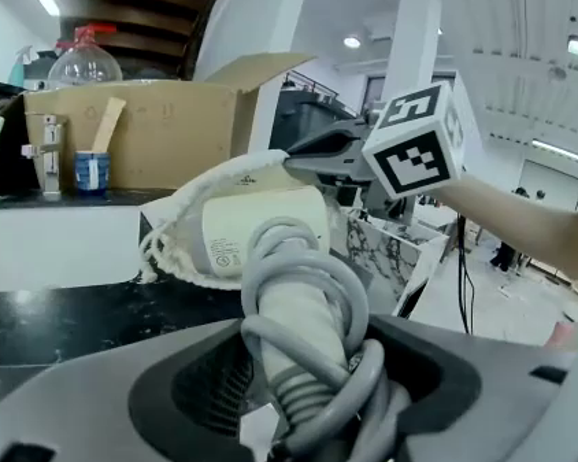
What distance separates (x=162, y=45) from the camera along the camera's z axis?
4.567 feet

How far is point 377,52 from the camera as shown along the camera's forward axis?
5223mm

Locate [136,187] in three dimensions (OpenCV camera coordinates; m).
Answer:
(-0.401, -0.109, 0.474)

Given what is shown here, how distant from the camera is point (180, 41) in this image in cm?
145.0

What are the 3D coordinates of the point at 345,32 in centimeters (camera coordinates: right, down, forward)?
(157.3, -587.0, 443.7)

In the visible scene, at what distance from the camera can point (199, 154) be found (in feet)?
1.689

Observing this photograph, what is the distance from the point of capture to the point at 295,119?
960mm

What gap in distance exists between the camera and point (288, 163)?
0.245m

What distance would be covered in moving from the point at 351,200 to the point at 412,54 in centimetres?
109.0

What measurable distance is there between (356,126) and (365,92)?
327.81 inches

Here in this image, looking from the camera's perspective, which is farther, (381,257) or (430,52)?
(430,52)

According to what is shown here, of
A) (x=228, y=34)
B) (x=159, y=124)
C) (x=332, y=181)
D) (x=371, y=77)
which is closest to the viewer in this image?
(x=332, y=181)

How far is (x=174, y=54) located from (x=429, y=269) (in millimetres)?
2695

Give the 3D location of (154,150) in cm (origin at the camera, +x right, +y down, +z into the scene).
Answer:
(-33.8, -19.5, 44.8)

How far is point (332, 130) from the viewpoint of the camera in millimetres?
236

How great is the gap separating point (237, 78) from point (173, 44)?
1.826 meters

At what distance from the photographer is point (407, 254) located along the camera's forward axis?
2.143 feet

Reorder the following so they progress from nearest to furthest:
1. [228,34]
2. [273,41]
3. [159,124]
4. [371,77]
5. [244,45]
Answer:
1. [159,124]
2. [273,41]
3. [244,45]
4. [228,34]
5. [371,77]

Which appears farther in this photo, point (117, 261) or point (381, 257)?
point (381, 257)

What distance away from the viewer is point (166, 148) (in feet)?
1.516

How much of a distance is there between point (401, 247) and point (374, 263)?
0.133 m

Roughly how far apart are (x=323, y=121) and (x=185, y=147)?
0.784m

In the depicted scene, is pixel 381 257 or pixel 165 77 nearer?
pixel 381 257
